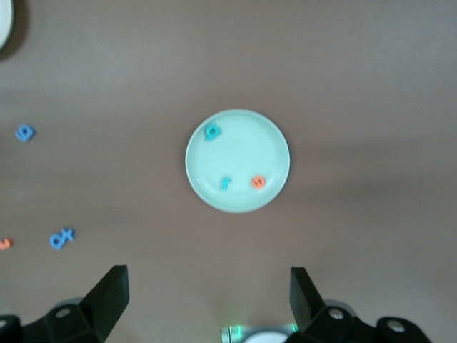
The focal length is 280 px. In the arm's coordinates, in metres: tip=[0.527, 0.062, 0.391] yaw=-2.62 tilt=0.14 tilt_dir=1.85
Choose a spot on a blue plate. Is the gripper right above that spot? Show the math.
Blue plate: at (237, 153)
Where the gripper would land: (229, 152)
Offset right in the picture: about 0.016 m
Offset up in the picture: about -0.002 m
Picture right, in the arm's axes = (cos(yaw), sin(yaw)) = (cos(-2.62), sin(-2.62)) = (-0.867, -0.498)
Picture up, in the arm's axes = (-sin(yaw), cos(yaw)) = (0.498, -0.867)
Move = offset right * picture right + offset up * picture up = 0.016 * (-0.867, -0.498) + (-0.002) * (0.498, -0.867) = (-0.015, -0.006) m
Goal = tip + move = (0.527, 0.062) + (-0.015, -0.006) = (0.512, 0.056) m
Length of the move = sqrt((-0.015)^2 + (-0.006)^2) = 0.016 m
Lined up (within 0.02 m)? 0.016 < 0.02, so yes
